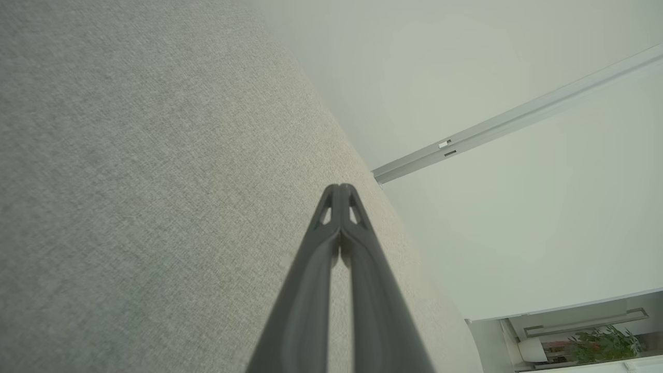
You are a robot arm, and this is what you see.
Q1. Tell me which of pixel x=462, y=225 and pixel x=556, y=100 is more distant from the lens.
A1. pixel x=462, y=225

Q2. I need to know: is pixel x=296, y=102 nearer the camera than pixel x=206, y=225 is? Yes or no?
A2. No.

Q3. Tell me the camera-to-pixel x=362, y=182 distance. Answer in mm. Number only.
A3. 379

